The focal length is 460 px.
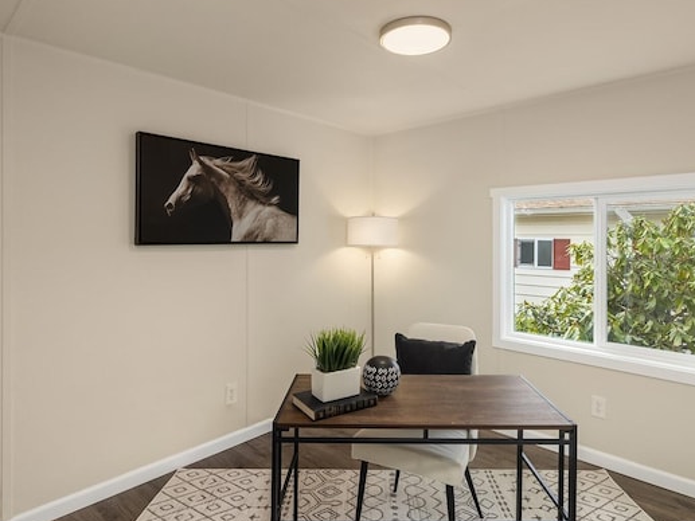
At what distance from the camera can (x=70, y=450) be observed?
247cm

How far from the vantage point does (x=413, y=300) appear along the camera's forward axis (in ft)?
12.9

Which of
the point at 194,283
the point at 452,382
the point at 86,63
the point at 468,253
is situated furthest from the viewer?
the point at 468,253

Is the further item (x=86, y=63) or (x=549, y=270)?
(x=549, y=270)

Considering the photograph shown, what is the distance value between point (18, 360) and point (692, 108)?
379 cm

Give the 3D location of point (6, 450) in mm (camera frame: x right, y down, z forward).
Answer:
(-1640, 916, 2252)

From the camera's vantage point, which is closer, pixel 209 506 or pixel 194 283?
pixel 209 506

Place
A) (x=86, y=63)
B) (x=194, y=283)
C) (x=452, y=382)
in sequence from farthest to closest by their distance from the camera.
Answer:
(x=194, y=283) > (x=86, y=63) > (x=452, y=382)

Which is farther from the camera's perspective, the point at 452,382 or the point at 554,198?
the point at 554,198

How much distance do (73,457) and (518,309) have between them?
298 centimetres

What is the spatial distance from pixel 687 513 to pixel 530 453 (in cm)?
92

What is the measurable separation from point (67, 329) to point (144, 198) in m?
0.82

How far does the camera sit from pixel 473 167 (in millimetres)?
3496

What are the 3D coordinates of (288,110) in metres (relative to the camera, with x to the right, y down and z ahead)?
(-0.44, -1.13, 3.47)

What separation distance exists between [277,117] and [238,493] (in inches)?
99.9

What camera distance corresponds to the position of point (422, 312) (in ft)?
12.6

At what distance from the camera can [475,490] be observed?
8.14 ft

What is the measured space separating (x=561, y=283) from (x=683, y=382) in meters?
0.95

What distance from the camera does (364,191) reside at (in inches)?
164

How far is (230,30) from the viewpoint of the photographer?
2.18 metres

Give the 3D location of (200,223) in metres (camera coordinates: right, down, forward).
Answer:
(-0.92, -0.23, 2.93)

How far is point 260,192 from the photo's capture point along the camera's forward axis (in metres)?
3.28

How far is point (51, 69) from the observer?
2.39 meters
